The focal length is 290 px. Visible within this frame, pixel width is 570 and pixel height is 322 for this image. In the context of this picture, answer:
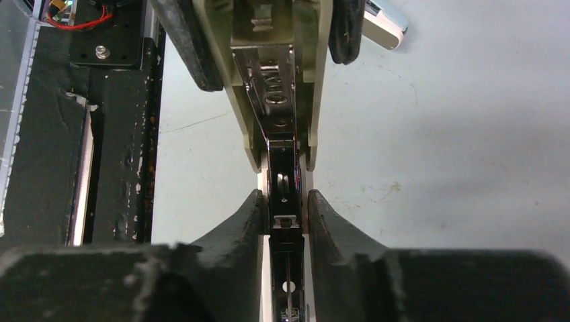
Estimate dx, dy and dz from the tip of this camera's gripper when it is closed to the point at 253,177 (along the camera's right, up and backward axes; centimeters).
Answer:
(-3.6, 0.0, -16.6)

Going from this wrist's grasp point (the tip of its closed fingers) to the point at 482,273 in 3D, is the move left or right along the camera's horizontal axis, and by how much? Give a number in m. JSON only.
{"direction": "right", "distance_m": 0.023}

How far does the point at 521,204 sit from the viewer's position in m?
0.355

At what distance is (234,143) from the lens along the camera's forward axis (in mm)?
320

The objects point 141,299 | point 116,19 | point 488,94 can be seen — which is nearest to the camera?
point 141,299

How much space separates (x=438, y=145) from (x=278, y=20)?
346 millimetres

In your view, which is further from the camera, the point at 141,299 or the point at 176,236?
the point at 176,236

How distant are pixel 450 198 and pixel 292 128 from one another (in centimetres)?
30.8

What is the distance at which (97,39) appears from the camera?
0.317 metres

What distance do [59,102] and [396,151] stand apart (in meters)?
0.375

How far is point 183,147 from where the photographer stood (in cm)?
31.2

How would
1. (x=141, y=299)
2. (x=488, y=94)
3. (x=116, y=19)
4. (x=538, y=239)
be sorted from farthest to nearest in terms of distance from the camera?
1. (x=488, y=94)
2. (x=538, y=239)
3. (x=116, y=19)
4. (x=141, y=299)

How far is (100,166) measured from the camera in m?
0.293

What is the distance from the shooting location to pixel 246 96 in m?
0.088

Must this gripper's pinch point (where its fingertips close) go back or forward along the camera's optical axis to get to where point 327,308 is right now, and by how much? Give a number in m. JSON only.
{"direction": "back", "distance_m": 0.076}

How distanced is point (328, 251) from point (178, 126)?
0.280m

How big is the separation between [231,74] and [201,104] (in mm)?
267

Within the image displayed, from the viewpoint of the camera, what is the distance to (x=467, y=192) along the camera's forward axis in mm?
347

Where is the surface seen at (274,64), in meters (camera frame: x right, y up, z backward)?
(-0.003, 0.025, -0.073)

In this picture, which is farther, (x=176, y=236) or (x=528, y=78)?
(x=528, y=78)

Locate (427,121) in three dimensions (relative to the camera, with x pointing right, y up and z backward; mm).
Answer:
(177, 51, -362)

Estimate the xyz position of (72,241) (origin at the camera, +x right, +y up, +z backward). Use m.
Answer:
(-0.205, -0.076, -0.272)

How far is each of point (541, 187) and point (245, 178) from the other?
373 millimetres

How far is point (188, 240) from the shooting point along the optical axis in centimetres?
29.1

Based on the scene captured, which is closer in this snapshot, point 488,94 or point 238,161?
point 238,161

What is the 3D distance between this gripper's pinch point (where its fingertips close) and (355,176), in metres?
0.198

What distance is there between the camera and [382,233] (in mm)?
320
